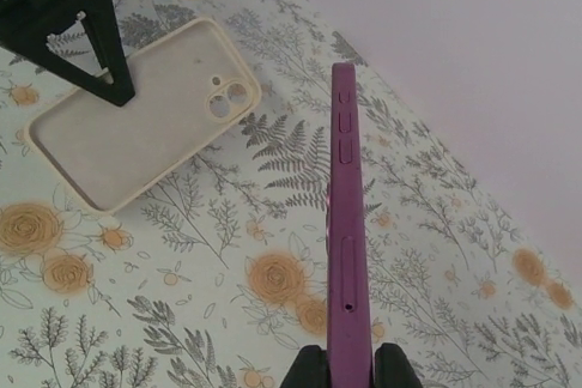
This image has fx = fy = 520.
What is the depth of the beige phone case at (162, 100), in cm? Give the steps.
Actual size ≈ 15.0 cm
Edge pixels: (60, 176), (234, 48)
Apparent size = √((234 - 60)² + (176 - 48)²) = 216 px
Distance from the camera = focal length × actual size / apparent size = 520 × 15.0 / 216 = 36.1 cm
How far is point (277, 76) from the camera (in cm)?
51.5
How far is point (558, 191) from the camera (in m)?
0.499
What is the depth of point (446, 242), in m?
0.486
